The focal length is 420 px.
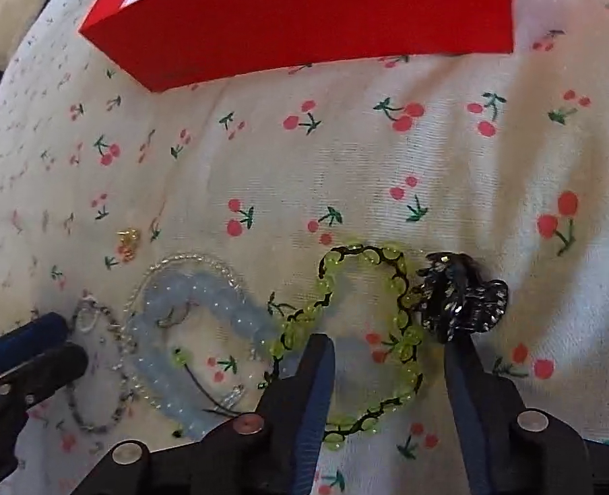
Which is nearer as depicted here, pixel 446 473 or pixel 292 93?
pixel 446 473

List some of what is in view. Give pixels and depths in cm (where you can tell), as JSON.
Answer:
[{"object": "black charm", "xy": [463, 295], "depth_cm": 10.0}, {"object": "pale blue bead bracelet", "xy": [204, 300]}, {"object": "green bead bracelet", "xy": [333, 268]}]

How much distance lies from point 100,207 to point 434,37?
168 millimetres

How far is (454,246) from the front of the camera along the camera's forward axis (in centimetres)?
10.9

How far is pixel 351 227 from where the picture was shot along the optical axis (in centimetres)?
12.6

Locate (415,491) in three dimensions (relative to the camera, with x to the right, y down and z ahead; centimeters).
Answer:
(2.8, 6.8, 9.8)

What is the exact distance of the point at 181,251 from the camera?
15.8cm

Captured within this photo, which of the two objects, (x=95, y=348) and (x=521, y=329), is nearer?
(x=521, y=329)

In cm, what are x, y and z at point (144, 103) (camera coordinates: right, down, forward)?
(-8.7, -7.3, 19.8)

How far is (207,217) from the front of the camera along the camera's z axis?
15.5 centimetres

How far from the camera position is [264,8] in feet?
0.412

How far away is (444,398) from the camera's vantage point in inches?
4.02

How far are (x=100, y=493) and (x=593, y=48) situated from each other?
172 millimetres

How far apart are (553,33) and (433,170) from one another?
0.069 metres

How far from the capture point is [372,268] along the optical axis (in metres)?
0.120

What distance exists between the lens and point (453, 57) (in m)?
0.125

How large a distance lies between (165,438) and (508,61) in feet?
0.602

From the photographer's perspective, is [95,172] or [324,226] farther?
[95,172]
